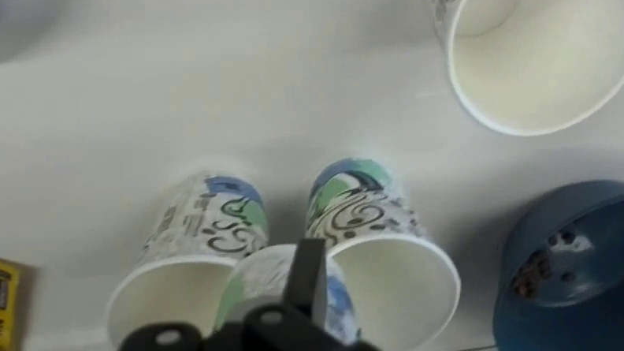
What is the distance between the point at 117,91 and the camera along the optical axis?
35.5 centimetres

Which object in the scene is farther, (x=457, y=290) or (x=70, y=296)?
(x=70, y=296)

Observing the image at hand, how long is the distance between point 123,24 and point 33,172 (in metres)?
0.115

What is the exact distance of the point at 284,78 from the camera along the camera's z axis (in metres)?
0.356

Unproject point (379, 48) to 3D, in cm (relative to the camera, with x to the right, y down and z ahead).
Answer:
(4.1, -7.7, 34.9)

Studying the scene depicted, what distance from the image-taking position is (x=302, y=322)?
4.51 inches

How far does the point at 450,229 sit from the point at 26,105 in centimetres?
28.8

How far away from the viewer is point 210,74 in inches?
13.86

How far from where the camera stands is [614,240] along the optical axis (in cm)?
43.7

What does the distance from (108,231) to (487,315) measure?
302 millimetres

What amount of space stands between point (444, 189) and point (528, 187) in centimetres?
6.4

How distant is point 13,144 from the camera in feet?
1.208

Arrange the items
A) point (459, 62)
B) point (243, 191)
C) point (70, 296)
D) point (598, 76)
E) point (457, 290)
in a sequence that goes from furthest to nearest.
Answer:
point (70, 296), point (243, 191), point (459, 62), point (457, 290), point (598, 76)

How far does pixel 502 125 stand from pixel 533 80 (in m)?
0.050

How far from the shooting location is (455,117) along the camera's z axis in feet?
1.233

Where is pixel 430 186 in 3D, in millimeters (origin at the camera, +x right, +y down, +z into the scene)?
(84, 8, 403)

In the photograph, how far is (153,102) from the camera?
14.15 inches

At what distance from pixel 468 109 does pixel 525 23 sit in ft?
0.346

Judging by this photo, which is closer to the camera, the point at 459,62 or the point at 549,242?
the point at 459,62

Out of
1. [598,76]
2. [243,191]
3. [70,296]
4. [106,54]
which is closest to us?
[598,76]

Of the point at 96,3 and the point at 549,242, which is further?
the point at 549,242

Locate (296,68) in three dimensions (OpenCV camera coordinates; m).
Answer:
(-0.009, -0.065, 0.353)

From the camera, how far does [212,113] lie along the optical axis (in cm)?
36.5
